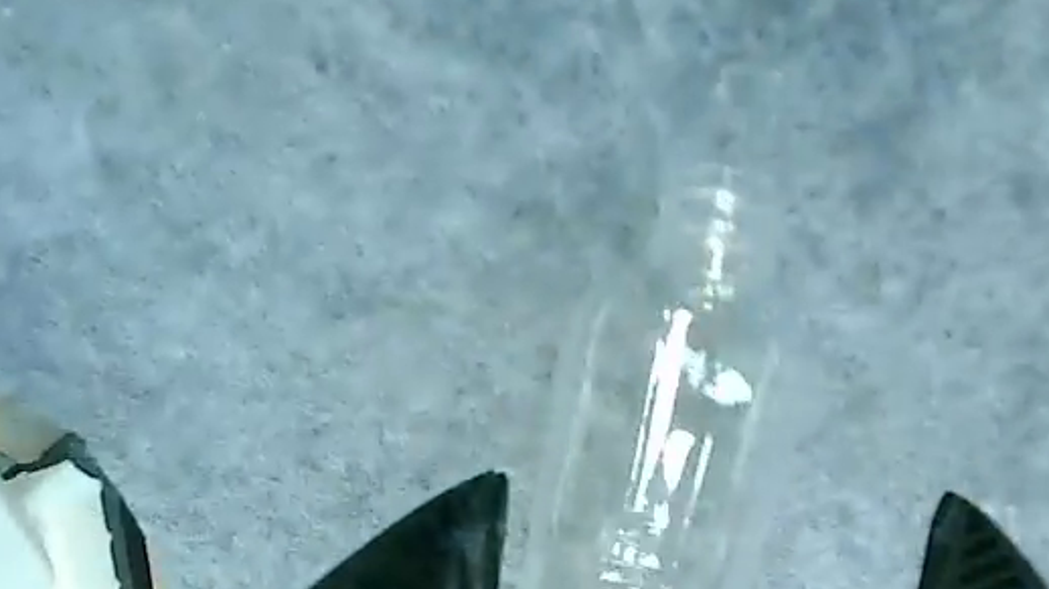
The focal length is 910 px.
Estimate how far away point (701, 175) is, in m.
0.153
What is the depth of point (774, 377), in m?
0.168
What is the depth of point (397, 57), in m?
0.153
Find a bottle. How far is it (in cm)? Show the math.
Pixel: (640, 515)
Edges: (546, 457), (741, 482)
Apparent size = √((741 - 546)² + (482 - 457)²) = 197 px
True size ≈ 3.9 cm
Depth = focal length × true size / apparent size = 910 × 3.9 / 197 = 18.0 cm
